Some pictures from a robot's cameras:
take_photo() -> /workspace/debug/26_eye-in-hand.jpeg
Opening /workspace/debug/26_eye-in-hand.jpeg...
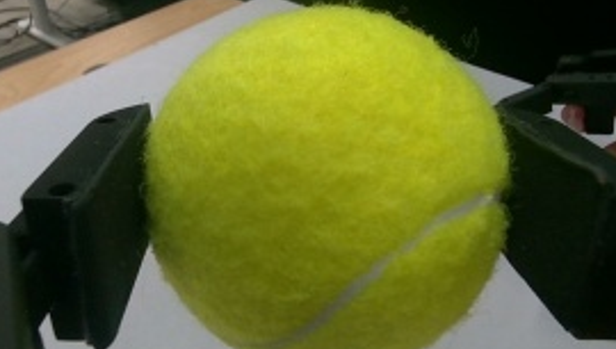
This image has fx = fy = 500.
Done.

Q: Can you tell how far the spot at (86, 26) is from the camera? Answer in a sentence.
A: The range from the camera to the spot at (86, 26) is 203.5 cm.
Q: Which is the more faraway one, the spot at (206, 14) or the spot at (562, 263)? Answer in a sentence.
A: Of the spot at (206, 14) and the spot at (562, 263), the more remote from the camera is the spot at (206, 14).
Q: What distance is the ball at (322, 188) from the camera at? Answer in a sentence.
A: The range from the camera to the ball at (322, 188) is 7.7 cm.
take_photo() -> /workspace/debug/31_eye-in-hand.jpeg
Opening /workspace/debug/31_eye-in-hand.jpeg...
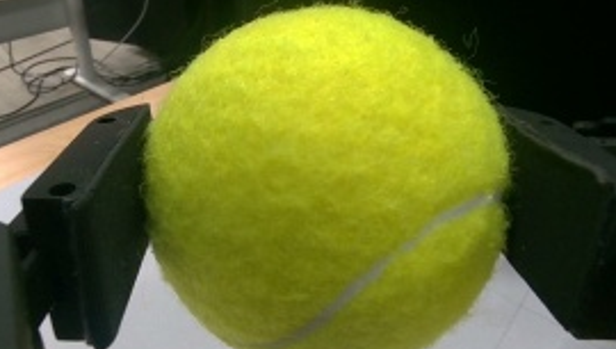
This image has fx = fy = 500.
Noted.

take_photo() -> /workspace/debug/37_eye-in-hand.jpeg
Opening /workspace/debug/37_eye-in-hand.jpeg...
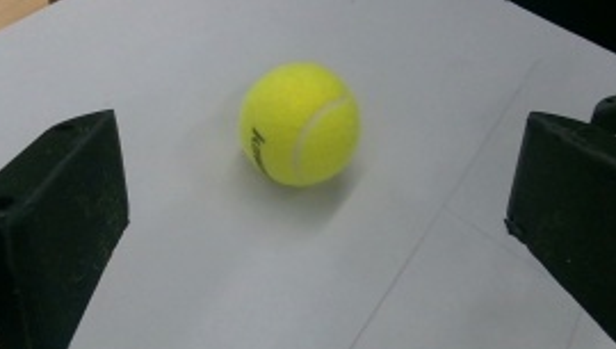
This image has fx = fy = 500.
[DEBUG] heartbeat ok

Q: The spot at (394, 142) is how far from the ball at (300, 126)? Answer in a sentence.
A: distance from the ball at (300, 126) to the spot at (394, 142) is roughly 10.4 cm
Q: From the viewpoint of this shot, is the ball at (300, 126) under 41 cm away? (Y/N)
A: Y.
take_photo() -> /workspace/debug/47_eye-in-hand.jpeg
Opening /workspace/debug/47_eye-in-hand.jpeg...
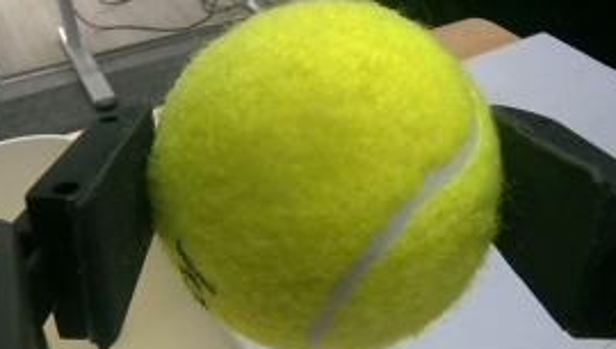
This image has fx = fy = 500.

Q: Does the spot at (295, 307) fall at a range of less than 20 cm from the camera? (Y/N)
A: Y.
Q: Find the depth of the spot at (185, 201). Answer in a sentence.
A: Along the camera's viewing axis, the spot at (185, 201) is 9.0 cm out.
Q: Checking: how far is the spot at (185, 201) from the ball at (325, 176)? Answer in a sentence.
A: A string stretched from the spot at (185, 201) to the ball at (325, 176) would measure 2.8 cm.
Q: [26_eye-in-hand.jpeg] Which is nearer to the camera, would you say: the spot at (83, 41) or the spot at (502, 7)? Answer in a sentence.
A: Measured from the camera, the closer of the spot at (83, 41) and the spot at (502, 7) is the spot at (83, 41).
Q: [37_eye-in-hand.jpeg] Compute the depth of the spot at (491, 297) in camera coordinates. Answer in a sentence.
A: The camera sees the spot at (491, 297) at a depth of 27.5 cm.
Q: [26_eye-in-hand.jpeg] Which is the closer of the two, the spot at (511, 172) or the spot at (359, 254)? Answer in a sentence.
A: Measured from the camera, the closer of the spot at (511, 172) and the spot at (359, 254) is the spot at (359, 254).
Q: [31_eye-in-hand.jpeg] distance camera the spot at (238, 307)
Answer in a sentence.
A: Judging by eye, the spot at (238, 307) is 8.6 cm from the camera.
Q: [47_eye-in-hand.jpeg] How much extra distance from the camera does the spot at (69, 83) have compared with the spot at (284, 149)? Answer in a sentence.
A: Along the optical axis, the spot at (69, 83) is offset behind the spot at (284, 149) by 155.9 cm.
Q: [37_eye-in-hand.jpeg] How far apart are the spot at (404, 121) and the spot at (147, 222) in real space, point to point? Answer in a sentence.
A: The distance of the spot at (404, 121) from the spot at (147, 222) is about 18.3 cm.
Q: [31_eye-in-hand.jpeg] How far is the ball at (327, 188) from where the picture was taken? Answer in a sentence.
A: The estimated depth of the ball at (327, 188) from the camera is 7.7 cm.
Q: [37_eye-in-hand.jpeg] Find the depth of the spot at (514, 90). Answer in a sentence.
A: Along the camera's viewing axis, the spot at (514, 90) is 38.3 cm out.
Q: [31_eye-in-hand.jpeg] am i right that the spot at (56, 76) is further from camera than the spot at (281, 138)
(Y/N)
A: Y.
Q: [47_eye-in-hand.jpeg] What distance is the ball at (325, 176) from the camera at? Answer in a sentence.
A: The distance between the lens and the ball at (325, 176) is 8.0 cm.
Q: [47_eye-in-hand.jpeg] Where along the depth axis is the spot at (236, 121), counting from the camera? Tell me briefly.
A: The depth of the spot at (236, 121) is 8.4 cm.
